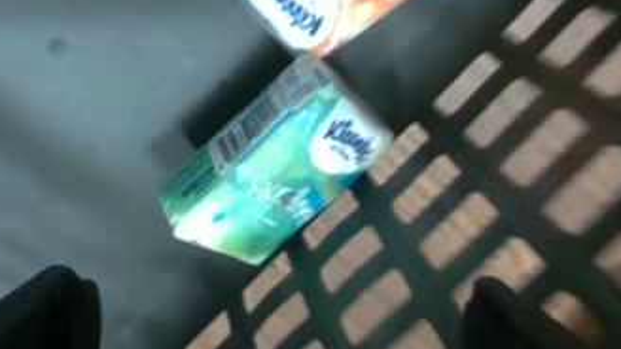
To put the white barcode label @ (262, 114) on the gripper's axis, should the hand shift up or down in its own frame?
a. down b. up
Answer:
a
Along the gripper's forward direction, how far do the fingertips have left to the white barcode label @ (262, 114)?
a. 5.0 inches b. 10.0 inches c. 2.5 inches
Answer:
a
